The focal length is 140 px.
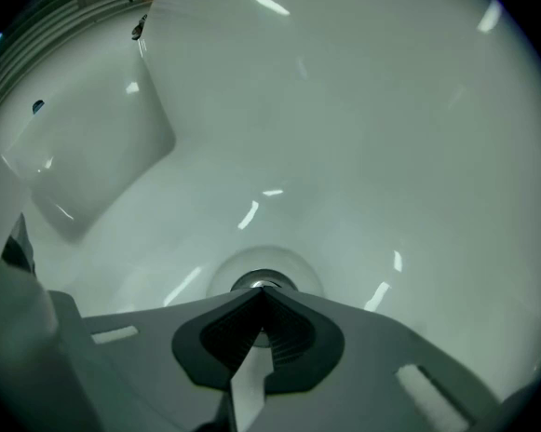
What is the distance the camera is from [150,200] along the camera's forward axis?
366 millimetres

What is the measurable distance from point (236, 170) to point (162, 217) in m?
0.272

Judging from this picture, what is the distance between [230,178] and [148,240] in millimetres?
333

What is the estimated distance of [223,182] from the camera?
39.9cm

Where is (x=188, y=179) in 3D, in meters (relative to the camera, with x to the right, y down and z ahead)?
(-0.248, -0.114, 0.384)

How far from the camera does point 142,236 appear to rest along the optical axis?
35.8cm

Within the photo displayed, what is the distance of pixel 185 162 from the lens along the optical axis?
0.380m

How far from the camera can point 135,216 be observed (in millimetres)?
356

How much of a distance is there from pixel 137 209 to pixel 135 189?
6.7cm

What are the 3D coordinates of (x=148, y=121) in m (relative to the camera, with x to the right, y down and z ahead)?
(-0.394, -0.315, 0.320)

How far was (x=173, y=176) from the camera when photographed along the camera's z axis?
378 millimetres

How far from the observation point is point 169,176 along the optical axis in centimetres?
37.6

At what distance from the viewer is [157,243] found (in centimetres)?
35.8
